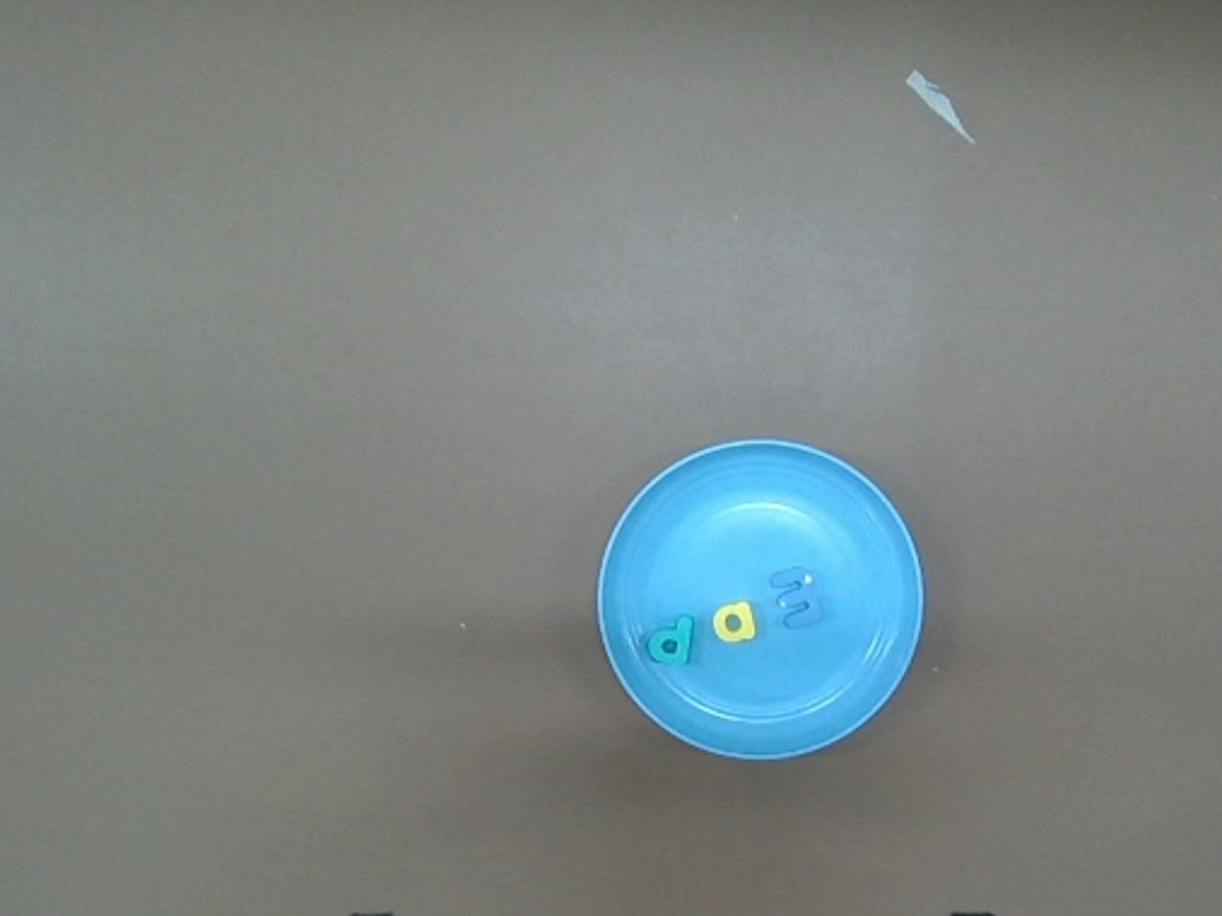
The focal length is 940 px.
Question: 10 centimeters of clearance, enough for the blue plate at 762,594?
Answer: No.

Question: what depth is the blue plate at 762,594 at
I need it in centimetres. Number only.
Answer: 58.7

